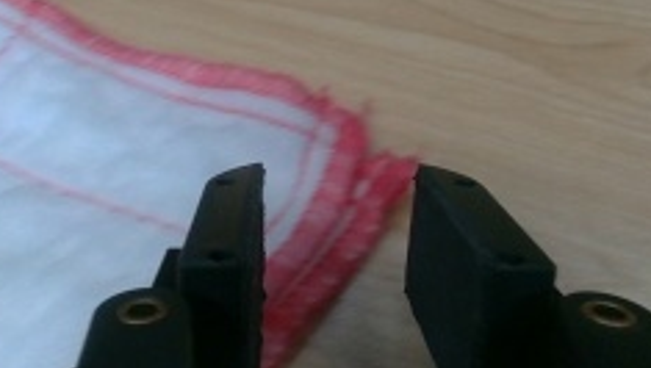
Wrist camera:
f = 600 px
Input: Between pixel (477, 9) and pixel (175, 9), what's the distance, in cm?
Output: 8.4 cm
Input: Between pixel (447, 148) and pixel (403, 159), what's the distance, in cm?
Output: 1.1 cm
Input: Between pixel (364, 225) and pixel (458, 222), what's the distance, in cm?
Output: 5.4 cm
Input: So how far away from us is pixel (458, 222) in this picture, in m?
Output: 0.080 m
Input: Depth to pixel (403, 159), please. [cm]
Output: 14.2 cm
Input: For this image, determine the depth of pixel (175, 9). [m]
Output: 0.169 m
